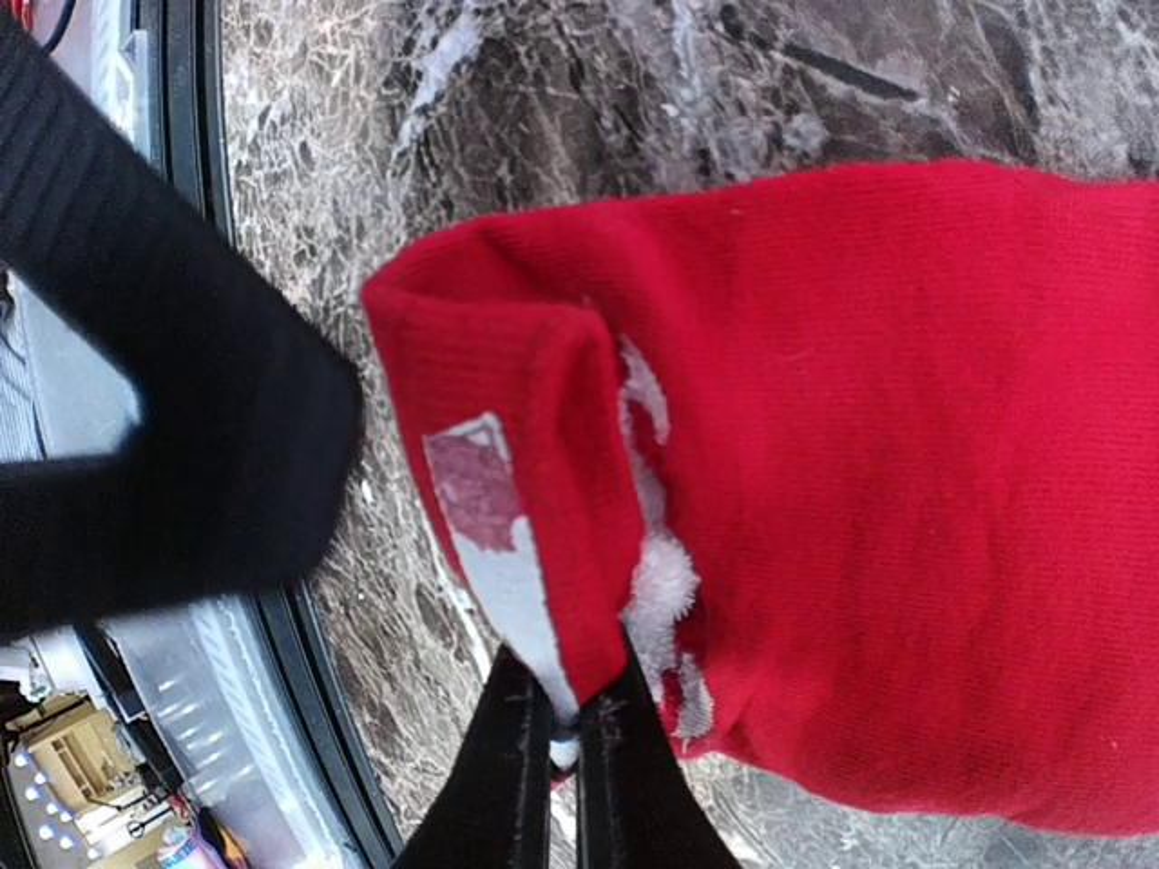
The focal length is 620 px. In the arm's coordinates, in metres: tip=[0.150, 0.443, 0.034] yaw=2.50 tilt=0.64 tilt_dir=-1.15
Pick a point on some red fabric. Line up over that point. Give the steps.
Red fabric: pixel (902, 357)
Spot straight below the gripper: (640, 589)
Gap right in the picture ≈ 0.034 m
Gap up in the picture ≈ 0.043 m
Picture right, in the arm's axes = (cos(yaw), sin(yaw)) = (cos(2.50), sin(2.50)) = (-0.801, 0.598)
Picture up, in the arm's axes = (-sin(yaw), cos(yaw)) = (-0.598, -0.801)
Move = gap right * picture right + gap up * picture up = 0.034 * (-0.801, 0.598) + 0.043 * (-0.598, -0.801) = (-0.053, -0.014) m
Target = tip + move = (0.150, 0.443) + (-0.053, -0.014) = (0.097, 0.429) m
Distance to move = sqrt((-0.053)^2 + (-0.014)^2) = 0.055 m
Lined up before the move (within 0.02 m)? 0.055 >= 0.02, so no
